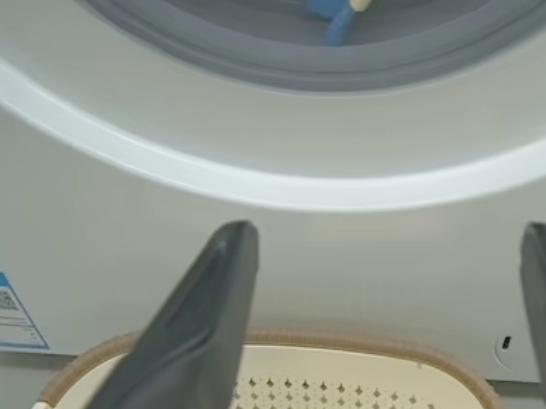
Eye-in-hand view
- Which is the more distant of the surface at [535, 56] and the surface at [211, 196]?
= surface at [211, 196]
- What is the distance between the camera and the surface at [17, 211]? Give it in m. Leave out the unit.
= 0.47
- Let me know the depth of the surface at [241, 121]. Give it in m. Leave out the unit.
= 0.41
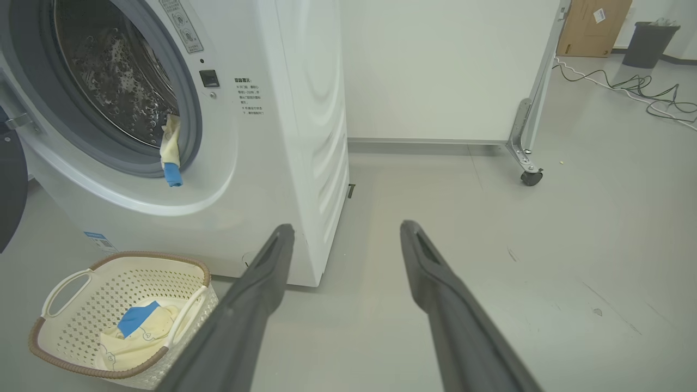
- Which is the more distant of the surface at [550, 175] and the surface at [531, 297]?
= surface at [550, 175]
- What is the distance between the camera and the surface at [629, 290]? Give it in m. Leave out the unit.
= 0.59
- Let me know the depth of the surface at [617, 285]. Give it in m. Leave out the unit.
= 0.61
